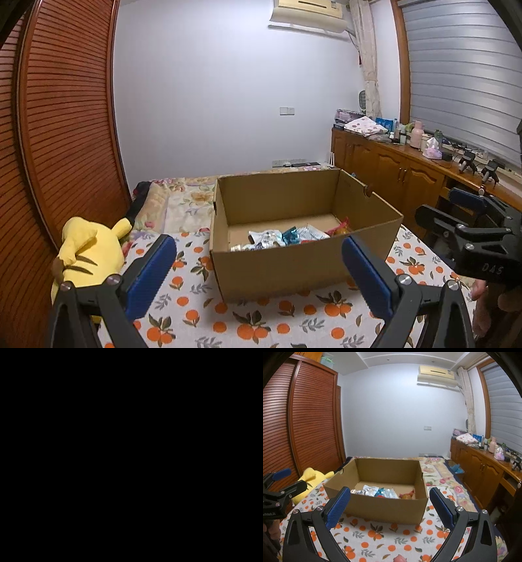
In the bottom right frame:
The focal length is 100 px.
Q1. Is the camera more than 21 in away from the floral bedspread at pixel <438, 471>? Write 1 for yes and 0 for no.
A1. 1

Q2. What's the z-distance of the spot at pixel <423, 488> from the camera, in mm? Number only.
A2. 262

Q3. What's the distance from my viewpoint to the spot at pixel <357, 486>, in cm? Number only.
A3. 45.6

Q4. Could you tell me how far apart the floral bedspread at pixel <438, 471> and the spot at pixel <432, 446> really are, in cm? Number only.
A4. 115.0

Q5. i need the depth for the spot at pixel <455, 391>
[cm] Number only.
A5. 150.0

